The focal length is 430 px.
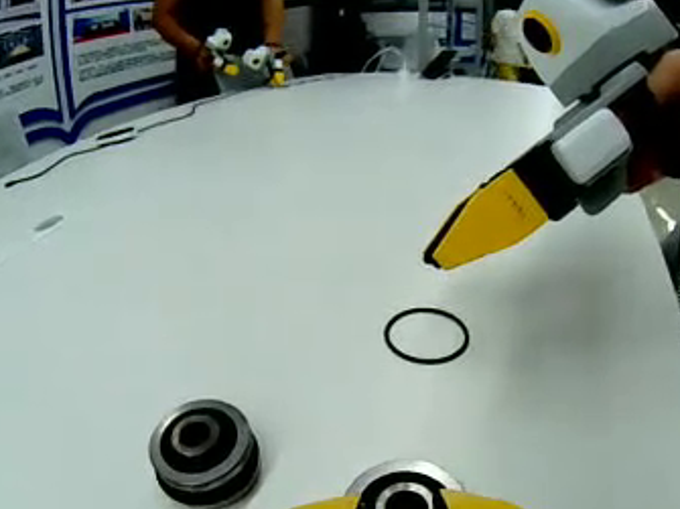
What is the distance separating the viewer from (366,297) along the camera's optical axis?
0.251 m

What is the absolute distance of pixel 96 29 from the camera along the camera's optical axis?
72.14 inches

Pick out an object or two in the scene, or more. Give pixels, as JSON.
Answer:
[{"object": "ring", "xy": [427, 335]}]

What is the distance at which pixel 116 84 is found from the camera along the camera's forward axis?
2.096m

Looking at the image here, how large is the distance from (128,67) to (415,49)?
1722 mm

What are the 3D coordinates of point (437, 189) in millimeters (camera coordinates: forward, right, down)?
(402, 92, -63)

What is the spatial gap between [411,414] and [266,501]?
0.233ft

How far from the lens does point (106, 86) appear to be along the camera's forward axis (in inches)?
80.41

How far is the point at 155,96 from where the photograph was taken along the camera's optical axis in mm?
2357

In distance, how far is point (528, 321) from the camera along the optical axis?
220 millimetres

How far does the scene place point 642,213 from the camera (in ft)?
1.147

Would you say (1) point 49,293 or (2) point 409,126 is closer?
(1) point 49,293

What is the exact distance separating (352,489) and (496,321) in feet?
0.442

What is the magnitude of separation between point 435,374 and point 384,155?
365mm

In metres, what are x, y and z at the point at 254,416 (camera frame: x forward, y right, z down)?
(0.176, -0.039, 0.070)

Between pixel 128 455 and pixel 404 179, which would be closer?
pixel 128 455

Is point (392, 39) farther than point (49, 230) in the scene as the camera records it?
Yes

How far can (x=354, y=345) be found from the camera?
0.702 ft
